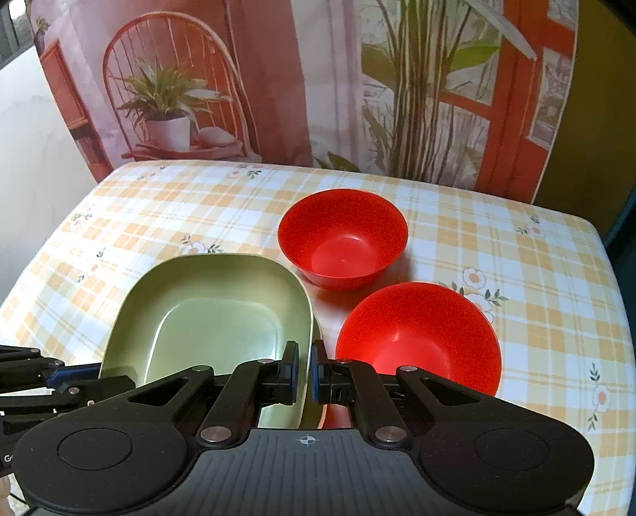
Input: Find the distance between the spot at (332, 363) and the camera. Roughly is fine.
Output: 10 cm
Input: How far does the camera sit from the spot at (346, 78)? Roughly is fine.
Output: 36 cm
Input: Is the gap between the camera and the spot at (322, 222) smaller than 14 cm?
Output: nope
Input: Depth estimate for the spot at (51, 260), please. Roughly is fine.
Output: 38 cm
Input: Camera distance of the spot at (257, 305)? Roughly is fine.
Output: 19 cm
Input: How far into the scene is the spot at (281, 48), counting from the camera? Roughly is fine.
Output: 34 cm
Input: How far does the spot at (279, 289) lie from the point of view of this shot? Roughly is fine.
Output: 18 cm
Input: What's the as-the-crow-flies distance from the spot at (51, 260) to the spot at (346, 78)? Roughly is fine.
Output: 56 cm
